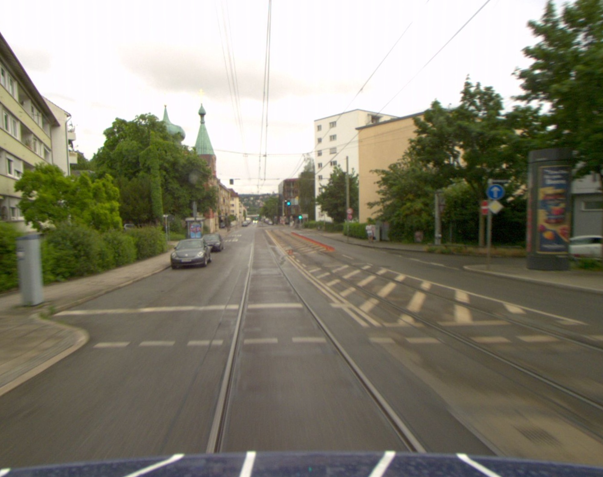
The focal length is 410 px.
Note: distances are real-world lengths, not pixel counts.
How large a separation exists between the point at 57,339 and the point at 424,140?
1050 inches

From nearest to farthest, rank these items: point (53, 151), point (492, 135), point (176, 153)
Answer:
point (492, 135), point (53, 151), point (176, 153)

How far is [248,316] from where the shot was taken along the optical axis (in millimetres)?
8778

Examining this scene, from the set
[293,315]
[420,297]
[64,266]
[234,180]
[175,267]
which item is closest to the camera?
[293,315]

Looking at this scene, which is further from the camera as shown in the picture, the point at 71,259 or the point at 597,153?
the point at 597,153

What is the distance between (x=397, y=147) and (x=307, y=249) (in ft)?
59.8

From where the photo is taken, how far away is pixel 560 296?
12.3 m

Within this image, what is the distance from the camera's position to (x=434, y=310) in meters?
9.87

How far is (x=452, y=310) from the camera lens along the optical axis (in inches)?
384

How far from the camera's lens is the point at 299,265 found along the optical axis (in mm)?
21535

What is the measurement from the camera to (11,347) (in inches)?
233

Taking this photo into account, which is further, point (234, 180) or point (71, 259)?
point (234, 180)

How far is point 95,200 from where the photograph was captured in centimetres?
2281

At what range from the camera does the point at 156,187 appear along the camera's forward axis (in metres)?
45.5

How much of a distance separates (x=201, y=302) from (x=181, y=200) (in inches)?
1742

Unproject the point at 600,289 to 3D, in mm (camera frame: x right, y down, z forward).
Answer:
(8452, 1490, 12977)

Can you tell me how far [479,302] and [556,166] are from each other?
9314 mm

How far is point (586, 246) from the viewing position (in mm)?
24448

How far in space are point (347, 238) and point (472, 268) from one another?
87.3 ft

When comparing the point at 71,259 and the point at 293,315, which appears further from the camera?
the point at 71,259

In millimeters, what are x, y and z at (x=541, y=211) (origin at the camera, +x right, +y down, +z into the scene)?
(9281, -1032, 17591)

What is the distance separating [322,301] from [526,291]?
6.70 meters

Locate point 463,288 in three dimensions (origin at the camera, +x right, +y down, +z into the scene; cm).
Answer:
(496, 159, 1366)
